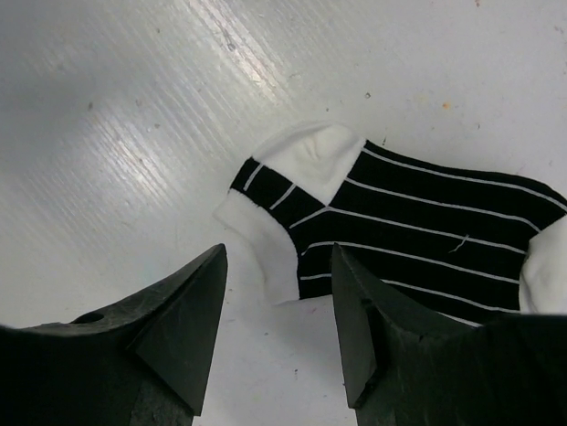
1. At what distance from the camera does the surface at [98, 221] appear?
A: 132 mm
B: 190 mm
B
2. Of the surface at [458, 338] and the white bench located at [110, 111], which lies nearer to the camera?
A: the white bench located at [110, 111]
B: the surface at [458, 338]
B
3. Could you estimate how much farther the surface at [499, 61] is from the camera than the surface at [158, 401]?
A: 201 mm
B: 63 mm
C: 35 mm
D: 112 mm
D
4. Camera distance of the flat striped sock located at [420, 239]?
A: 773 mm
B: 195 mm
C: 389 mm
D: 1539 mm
B
